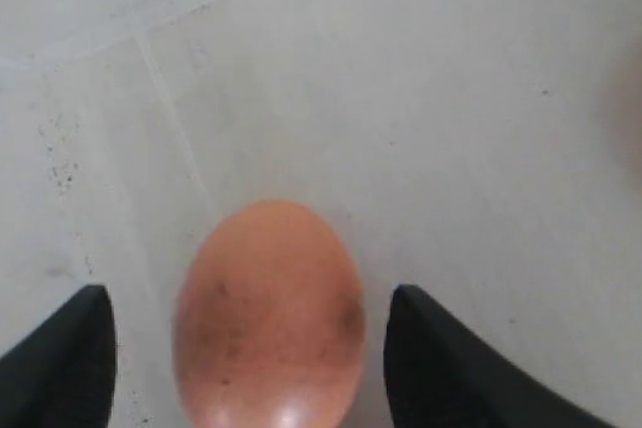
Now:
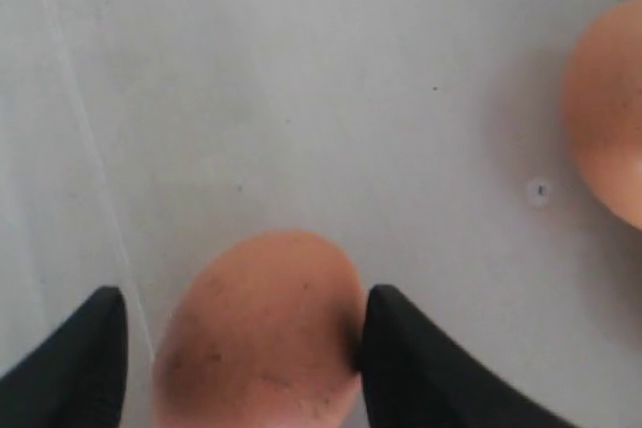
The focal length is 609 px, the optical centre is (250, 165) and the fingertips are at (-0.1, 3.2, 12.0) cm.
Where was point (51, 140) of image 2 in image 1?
[163, 182]
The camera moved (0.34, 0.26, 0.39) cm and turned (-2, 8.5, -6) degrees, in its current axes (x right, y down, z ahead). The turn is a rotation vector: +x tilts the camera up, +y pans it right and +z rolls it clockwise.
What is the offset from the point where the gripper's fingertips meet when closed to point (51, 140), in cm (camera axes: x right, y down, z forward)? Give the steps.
In image 1: (163, 182)
Lens distortion: small
Corrected for the turn = (163, 182) rotated by (2, -8.5, 6) degrees = (68, 147)
Parallax in x = 68 - 51 = 17 px
Pixels from centre = 68 - 250 = -182 px
Depth = (focal length * move right - pixels from centre * move ahead) / parallax = (609 * 0.34 - (-182) * 0.39) / 17 = (207.06 - (-70.98)) / 17 = 278.04 / 17 = 16.4 cm
Right of the camera = (x - centre x) * depth / focal length = (51 - 250) * 16.4 / 609 = -5.4 cm
Down from the camera = (y - centre y) * depth / focal length = (140 - 165) * 16.4 / 609 = -0.7 cm
Offset = (right, down, depth) - fingertips = (-5.4, -0.7, 16.4) - (-0.1, 3.2, 12.0) = (-5.3, -3.9, 4.4) cm
Would the fingertips close on that exact spot? no
